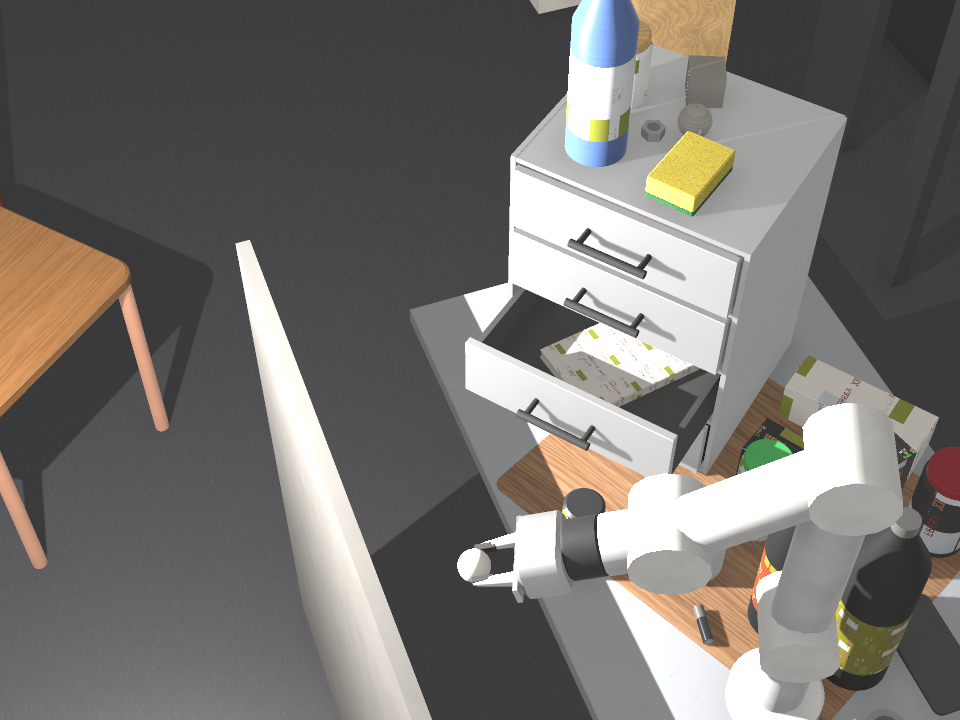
What distance separates the bottle located at (880, 601) from the battery located at (703, 624)?
Answer: About 0.27 metres
Along the viewing direction, how far away is the bottle located at (880, 601)?
Answer: About 1.60 metres
From the book located at (612, 364), how far is the ball located at (695, 119)?
Answer: About 0.36 metres
How far is it from the spot at pixel (827, 604) over to the spot at pixel (516, 295)?
Answer: About 0.62 metres
How far does the book located at (612, 364) lie from the point of view of this shot?
Answer: About 1.93 metres
Relative to the camera, is the spot at pixel (958, 219) nearer than the battery located at (703, 624)?
Answer: No
